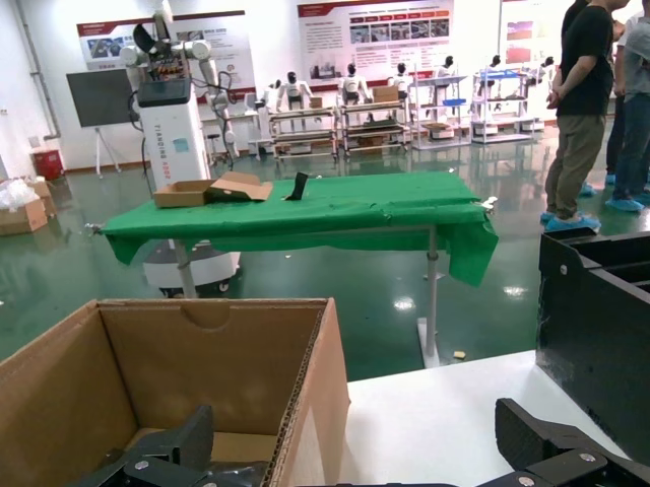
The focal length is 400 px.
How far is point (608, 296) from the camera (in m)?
0.350
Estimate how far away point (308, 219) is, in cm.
115.9
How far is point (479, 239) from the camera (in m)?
1.111
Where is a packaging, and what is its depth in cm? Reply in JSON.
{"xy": [236, 187], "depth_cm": 145.7}
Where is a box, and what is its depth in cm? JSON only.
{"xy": [125, 369], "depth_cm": 38.4}
